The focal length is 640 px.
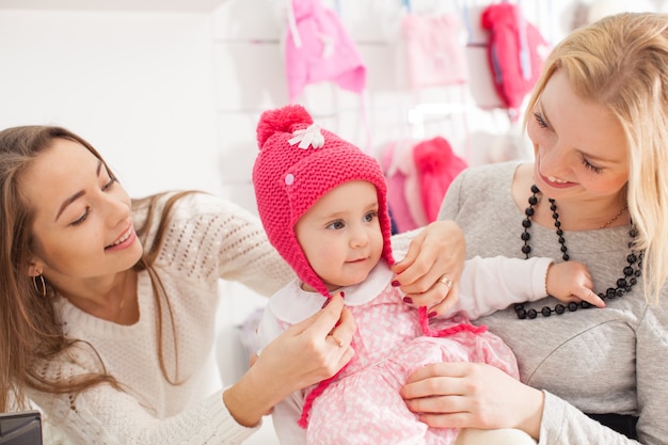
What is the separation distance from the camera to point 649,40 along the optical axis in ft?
3.20

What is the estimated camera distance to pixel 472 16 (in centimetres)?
304

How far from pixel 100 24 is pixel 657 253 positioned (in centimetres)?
201

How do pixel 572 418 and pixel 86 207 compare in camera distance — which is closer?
pixel 572 418

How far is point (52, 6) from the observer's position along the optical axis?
6.90 feet

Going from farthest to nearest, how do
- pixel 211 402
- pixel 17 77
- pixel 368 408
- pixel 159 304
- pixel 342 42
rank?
1. pixel 342 42
2. pixel 17 77
3. pixel 159 304
4. pixel 211 402
5. pixel 368 408

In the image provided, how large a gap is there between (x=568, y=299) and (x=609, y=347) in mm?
106

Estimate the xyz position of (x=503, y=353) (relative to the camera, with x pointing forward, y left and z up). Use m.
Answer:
(1.17, -0.31, -0.24)

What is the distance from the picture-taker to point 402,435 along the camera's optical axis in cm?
100

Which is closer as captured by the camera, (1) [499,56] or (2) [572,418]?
(2) [572,418]

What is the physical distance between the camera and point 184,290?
1579 mm

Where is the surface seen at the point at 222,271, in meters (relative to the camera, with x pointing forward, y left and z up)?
(1.59, 0.28, -0.12)

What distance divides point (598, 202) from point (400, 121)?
181 cm

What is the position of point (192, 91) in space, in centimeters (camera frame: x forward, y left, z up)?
(248, 55, 51)

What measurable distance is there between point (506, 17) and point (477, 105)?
41 centimetres

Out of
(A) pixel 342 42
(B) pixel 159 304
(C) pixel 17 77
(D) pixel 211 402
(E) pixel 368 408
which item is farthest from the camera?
(A) pixel 342 42

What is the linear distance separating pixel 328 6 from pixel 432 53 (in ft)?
1.68

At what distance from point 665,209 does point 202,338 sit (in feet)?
3.63

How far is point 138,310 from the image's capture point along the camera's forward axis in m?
1.54

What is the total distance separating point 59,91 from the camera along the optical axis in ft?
7.38

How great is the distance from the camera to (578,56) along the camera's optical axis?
3.39ft

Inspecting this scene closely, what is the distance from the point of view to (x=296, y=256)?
1139 millimetres

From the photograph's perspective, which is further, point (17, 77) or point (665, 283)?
point (17, 77)
